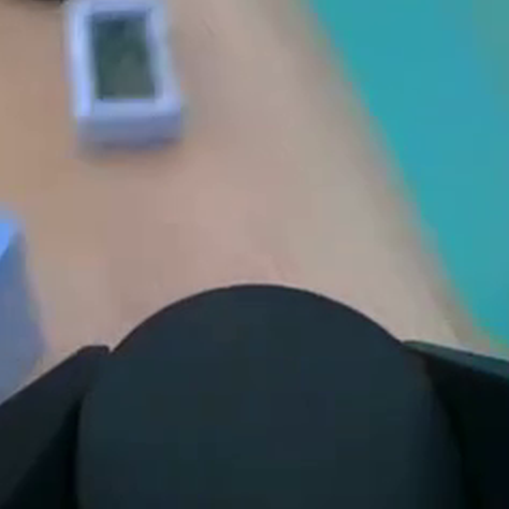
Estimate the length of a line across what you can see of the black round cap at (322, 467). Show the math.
Physical size ≈ 4.4 cm
Edges: (76, 467), (458, 467)
Size in pixels = 458 − 76 = 382 px
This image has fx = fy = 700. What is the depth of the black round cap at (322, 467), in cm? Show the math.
Depth = focal length × physical size / size in pixels = 700 × 4.4 / 382 = 8.1 cm
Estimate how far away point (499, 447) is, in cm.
7.4
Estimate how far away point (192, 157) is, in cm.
23.9
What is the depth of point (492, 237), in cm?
18.5
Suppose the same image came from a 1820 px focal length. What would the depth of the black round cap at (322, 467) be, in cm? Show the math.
Depth = focal length × physical size / size in pixels = 1820 × 4.4 / 382 = 21.0 cm
